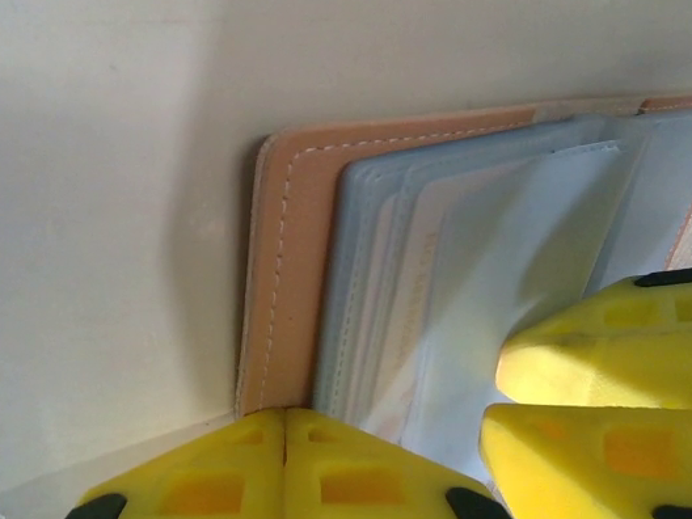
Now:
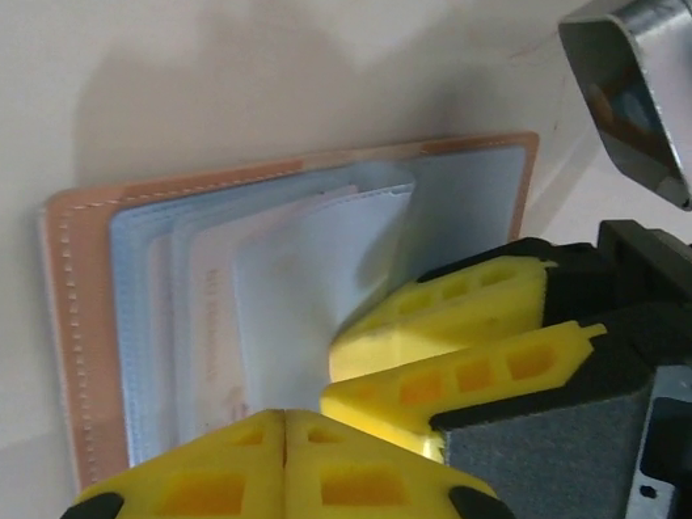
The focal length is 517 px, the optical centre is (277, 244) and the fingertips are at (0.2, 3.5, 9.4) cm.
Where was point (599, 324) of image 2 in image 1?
out of view
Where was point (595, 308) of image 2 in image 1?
out of view
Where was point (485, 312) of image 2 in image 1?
out of view
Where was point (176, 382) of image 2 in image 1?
[368, 367]
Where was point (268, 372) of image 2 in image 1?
[438, 370]
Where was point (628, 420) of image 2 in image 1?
out of view
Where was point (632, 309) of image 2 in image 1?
out of view
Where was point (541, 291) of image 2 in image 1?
out of view
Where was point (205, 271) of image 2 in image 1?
[424, 235]
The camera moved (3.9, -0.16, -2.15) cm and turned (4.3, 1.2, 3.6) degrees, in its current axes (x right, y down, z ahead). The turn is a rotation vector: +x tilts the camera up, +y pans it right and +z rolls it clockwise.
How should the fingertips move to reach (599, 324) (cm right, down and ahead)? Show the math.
In image 1: out of view, so can't triangulate
Estimated depth ≈ 10.5 cm
Right of the camera = (x - centre x) × depth / focal length = (599 - 277) × 10.5 / 517 = 6.5 cm
Down from the camera = (y - centre y) × depth / focal length = (324 - 244) × 10.5 / 517 = 1.6 cm
Offset = (right, down, depth) - fingertips = (6.5, 1.6, 10.5) - (0.2, 3.5, 9.4) = (6.3, -1.9, 1.1) cm
Between the fingers? no
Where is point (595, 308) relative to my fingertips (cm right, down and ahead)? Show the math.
In image 1: out of view, so can't triangulate
Estimated depth ≈ 13.1 cm
Right of the camera = (x - centre x) × depth / focal length = (595 - 277) × 13.1 / 517 = 8.1 cm
Down from the camera = (y - centre y) × depth / focal length = (308 - 244) × 13.1 / 517 = 1.6 cm
Offset = (right, down, depth) - fingertips = (8.1, 1.6, 13.1) - (0.2, 3.5, 9.4) = (7.9, -1.9, 3.7) cm
Between the fingers? no
